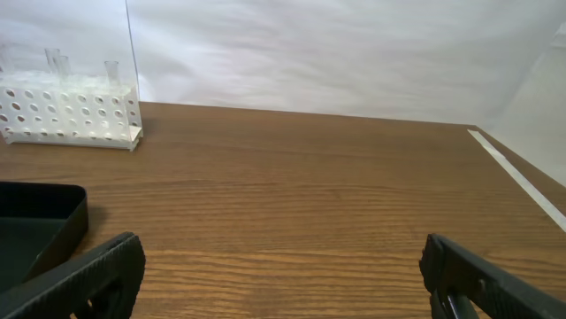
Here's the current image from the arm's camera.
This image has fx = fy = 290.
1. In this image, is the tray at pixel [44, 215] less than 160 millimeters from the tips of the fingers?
nope
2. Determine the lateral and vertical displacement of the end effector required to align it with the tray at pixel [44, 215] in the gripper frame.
257 millimeters to the left, then 122 millimeters down
